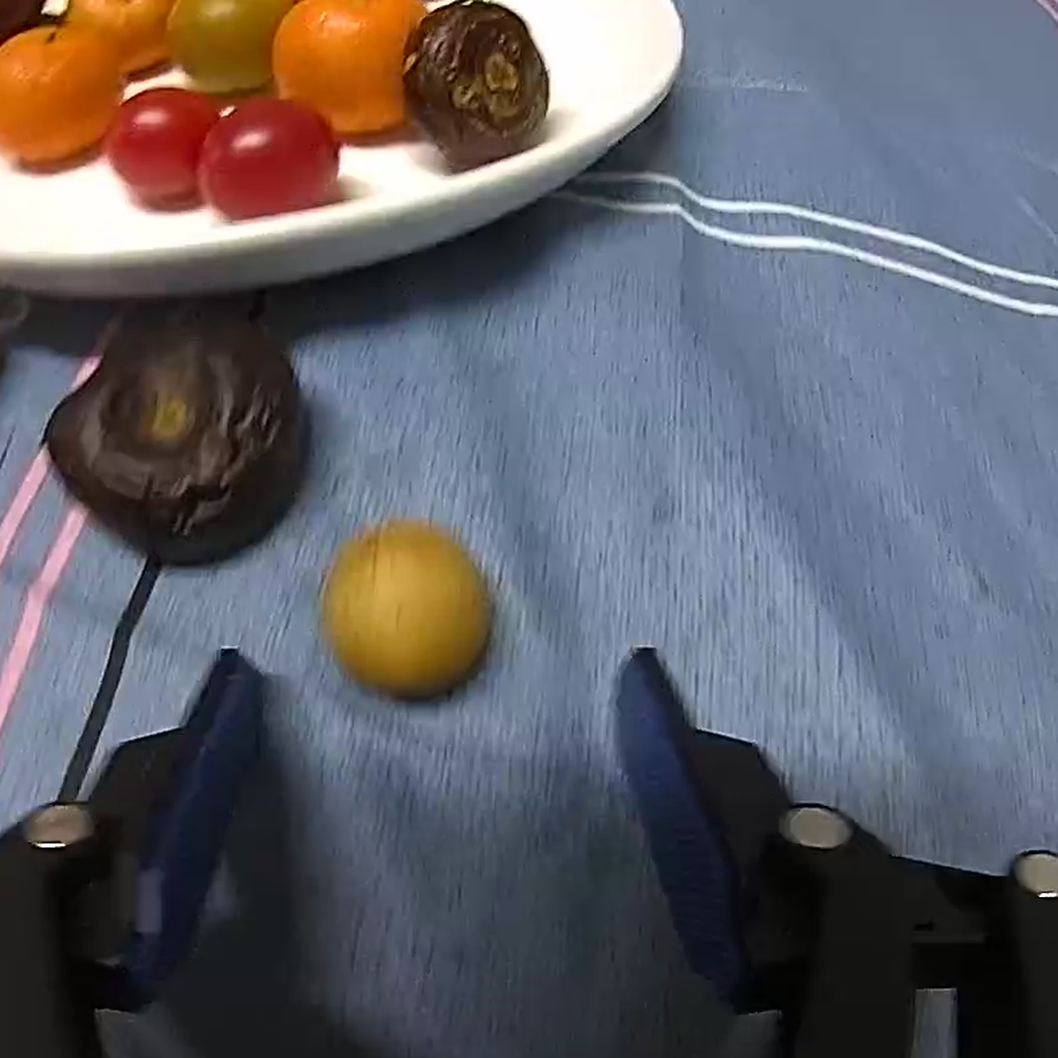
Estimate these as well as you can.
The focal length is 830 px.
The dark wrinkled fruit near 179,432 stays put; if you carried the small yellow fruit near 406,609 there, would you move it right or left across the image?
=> Left.
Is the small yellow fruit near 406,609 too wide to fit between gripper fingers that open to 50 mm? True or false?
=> False.
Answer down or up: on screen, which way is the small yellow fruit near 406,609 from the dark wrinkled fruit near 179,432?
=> Down.
